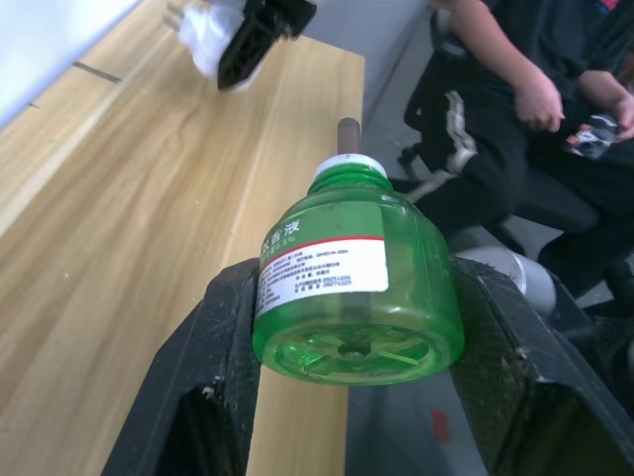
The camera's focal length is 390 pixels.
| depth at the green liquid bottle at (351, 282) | 67 mm |
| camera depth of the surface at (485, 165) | 885 mm |
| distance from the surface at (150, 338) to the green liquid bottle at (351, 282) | 212 mm |
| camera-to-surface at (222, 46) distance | 322 mm |
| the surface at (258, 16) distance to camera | 293 mm |
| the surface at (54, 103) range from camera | 318 mm |
